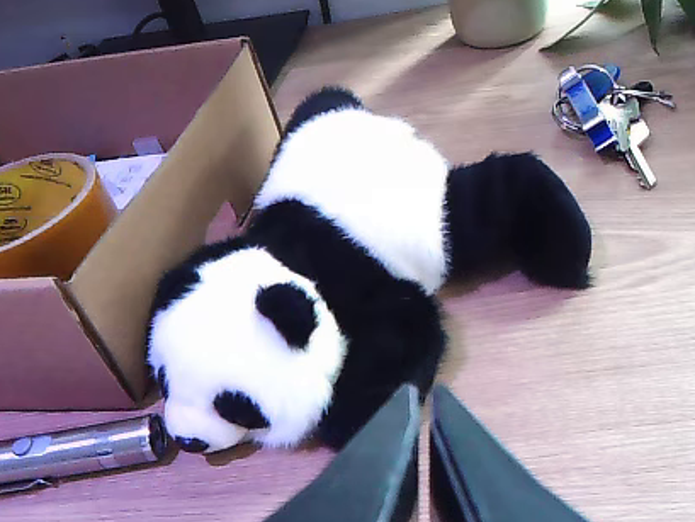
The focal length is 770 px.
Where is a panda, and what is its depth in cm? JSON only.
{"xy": [342, 286], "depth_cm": 27.9}
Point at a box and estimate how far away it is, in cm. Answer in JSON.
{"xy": [170, 233], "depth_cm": 33.5}
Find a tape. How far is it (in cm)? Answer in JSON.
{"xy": [14, 216], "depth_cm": 40.1}
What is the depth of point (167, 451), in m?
0.289
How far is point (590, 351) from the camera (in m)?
0.286
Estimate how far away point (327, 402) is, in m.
0.265
